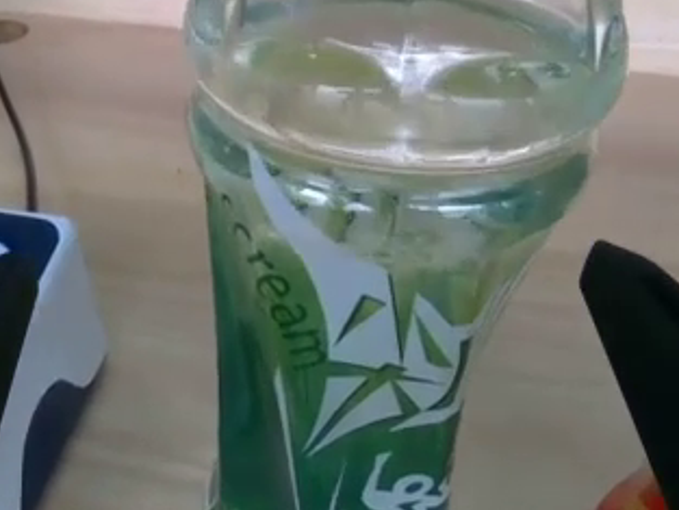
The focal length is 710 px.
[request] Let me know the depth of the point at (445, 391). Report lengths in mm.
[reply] approx. 126 millimeters
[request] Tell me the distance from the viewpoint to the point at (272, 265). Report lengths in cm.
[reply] approx. 10.3 centimeters
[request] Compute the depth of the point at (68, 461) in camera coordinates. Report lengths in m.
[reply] approx. 0.239 meters
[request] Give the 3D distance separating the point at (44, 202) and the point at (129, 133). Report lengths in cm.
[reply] approx. 7.8 centimeters
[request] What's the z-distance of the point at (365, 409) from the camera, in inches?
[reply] approx. 5.0 inches
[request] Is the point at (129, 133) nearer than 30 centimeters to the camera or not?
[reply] nope
